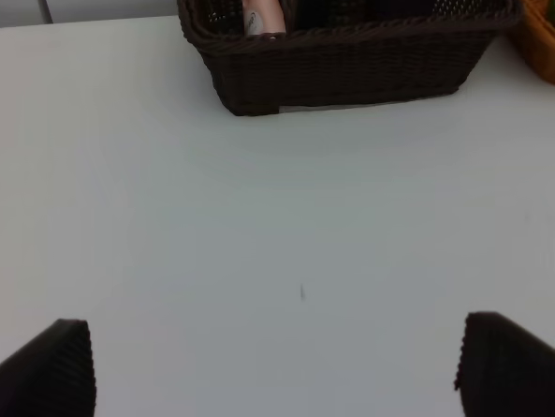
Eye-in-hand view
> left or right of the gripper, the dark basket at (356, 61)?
The answer is right.
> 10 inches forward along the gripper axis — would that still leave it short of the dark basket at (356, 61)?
yep
